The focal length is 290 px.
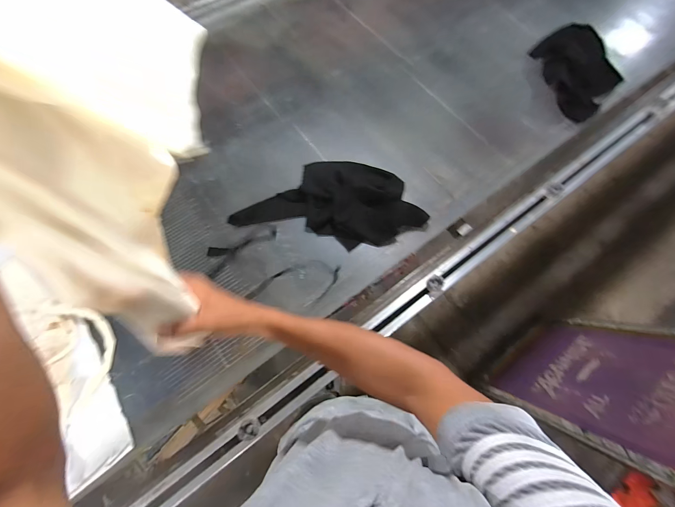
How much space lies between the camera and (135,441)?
59.7 cm

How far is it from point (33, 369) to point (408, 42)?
123.3 centimetres

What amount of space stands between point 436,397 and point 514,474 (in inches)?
4.11

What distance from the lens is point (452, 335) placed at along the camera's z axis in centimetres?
144.5

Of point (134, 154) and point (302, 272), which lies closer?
point (134, 154)

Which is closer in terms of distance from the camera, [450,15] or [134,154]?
[134,154]

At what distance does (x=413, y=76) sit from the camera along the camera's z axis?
0.956 metres

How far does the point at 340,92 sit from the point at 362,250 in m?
0.549

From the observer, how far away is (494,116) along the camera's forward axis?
904 mm

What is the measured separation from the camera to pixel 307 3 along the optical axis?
1067mm

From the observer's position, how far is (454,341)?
4.735 feet

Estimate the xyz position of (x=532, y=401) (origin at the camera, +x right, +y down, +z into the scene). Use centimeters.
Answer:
(70.8, 53.5, 107.3)

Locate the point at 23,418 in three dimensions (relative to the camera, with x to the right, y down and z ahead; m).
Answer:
(-0.276, 0.145, 0.259)

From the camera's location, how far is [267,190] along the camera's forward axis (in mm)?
868

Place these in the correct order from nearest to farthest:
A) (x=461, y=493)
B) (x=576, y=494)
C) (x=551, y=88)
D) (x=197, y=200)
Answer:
1. (x=576, y=494)
2. (x=461, y=493)
3. (x=197, y=200)
4. (x=551, y=88)

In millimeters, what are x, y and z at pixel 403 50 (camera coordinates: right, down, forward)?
(220, -680, 988)

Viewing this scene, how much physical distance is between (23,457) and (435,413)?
0.383 meters

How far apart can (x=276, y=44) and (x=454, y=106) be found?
63.6 centimetres

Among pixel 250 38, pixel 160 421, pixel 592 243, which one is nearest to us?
pixel 160 421

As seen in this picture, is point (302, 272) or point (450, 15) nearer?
point (302, 272)

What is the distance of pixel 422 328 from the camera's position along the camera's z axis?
56.34 inches

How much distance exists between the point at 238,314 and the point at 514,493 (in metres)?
0.341

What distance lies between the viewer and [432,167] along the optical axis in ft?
2.798
